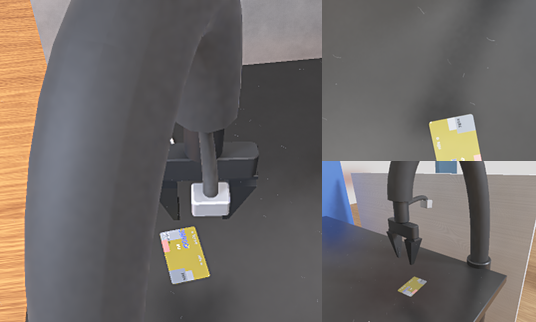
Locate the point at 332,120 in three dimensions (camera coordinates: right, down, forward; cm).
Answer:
(-11.8, 5.0, 24.1)

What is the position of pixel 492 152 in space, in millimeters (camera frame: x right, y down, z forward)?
(79, 88, 229)

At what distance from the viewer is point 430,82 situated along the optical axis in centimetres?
23.2

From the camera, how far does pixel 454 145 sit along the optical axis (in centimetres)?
23.1

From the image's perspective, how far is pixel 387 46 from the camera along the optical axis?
23.4 cm

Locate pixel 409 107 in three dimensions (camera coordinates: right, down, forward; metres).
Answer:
(-0.024, 0.032, 0.234)

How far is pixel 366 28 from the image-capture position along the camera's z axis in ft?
0.771

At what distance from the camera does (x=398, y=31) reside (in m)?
0.233

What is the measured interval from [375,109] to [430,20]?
12.3 cm

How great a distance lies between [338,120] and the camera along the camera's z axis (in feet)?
0.789

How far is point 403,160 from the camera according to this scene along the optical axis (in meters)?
0.236

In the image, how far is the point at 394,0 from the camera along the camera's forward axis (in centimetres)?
23.2

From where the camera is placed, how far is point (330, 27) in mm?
238
